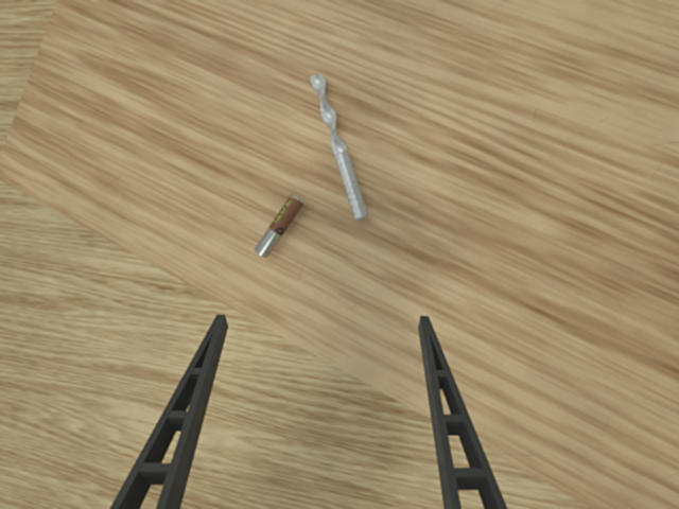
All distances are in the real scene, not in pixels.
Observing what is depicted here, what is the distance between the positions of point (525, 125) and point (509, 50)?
4.6 cm

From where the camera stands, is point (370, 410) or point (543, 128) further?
point (370, 410)

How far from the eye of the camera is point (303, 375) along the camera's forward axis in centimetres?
27.2

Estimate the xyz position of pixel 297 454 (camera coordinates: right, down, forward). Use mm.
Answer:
(-28, 134, 274)

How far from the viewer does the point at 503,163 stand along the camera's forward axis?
0.798 feet

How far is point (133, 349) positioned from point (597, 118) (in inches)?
13.33

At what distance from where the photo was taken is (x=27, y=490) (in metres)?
0.32

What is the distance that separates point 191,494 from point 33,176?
267mm

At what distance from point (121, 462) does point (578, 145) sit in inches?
14.77

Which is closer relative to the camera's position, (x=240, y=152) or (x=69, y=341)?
(x=240, y=152)

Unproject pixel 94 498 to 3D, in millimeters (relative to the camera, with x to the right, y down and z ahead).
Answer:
(-185, 185, 309)

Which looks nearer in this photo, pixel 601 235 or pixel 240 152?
pixel 601 235

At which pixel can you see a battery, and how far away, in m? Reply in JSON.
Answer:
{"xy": [278, 226], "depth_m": 0.263}

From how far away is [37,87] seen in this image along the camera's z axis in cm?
31.5

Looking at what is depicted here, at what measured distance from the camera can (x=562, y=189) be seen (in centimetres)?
23.6

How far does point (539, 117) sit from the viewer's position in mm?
239

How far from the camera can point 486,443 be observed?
24.7cm

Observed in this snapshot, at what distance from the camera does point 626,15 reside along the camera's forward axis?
8.98 inches
